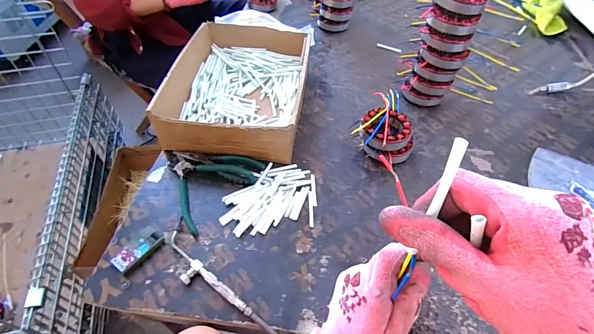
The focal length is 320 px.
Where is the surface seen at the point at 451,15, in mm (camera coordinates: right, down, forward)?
(264, -260, 549)

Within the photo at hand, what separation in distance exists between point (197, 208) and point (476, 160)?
0.50 metres

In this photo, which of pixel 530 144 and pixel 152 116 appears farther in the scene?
pixel 530 144

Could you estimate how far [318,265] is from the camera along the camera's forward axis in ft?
1.49

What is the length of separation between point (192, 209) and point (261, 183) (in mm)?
116

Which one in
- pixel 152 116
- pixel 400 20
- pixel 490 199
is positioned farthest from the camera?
pixel 400 20

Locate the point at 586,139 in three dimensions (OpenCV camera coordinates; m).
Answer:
(0.563, -0.054, 0.631)

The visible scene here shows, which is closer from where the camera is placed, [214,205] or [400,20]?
[214,205]

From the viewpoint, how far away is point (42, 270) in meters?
0.65

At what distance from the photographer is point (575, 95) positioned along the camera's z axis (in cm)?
71.6

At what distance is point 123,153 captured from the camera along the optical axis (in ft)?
3.07

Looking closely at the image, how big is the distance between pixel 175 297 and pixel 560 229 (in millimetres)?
417

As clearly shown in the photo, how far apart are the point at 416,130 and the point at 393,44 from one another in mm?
328

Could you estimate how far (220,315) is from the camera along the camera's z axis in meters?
0.41

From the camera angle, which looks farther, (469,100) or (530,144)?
(469,100)

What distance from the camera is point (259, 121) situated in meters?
0.62

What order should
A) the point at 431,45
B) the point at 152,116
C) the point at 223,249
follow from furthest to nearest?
the point at 431,45, the point at 152,116, the point at 223,249

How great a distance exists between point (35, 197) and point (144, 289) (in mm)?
966

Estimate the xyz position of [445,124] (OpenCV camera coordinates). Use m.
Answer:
(0.302, -0.087, 0.656)

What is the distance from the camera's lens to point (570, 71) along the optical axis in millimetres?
783

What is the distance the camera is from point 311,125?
63.4cm

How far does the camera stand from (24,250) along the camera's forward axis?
3.091ft

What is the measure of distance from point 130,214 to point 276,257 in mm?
236
